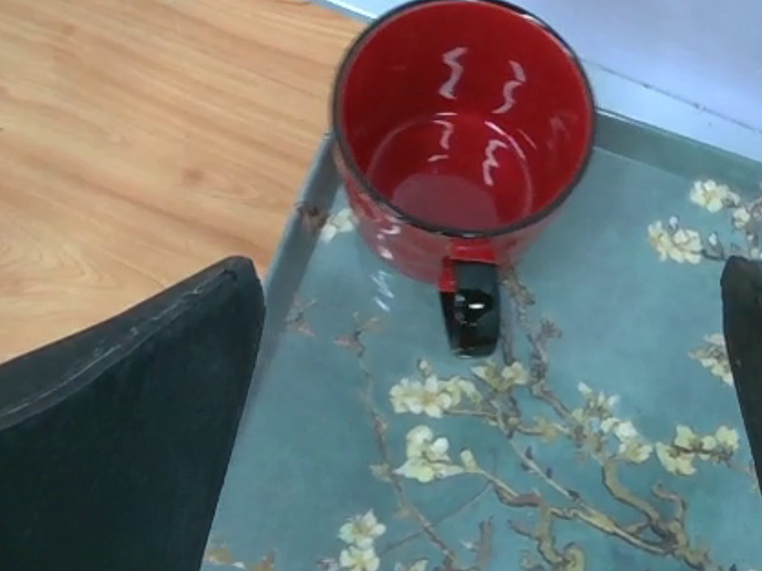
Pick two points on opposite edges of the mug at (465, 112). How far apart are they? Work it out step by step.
Actual size ≈ 10.8 cm
Opposite edges: (390, 262), (518, 8)
Apparent size = √((518 - 390)² + (262 - 8)²) = 284 px
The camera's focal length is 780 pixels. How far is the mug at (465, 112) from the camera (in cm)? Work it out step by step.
Distance = focal length × actual size / apparent size = 780 × 10.8 / 284 = 29.7 cm
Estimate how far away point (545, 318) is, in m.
0.328
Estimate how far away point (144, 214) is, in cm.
32.2
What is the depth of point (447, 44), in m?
0.292
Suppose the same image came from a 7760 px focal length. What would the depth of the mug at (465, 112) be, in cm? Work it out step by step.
Distance = focal length × actual size / apparent size = 7760 × 10.8 / 284 = 295.1 cm
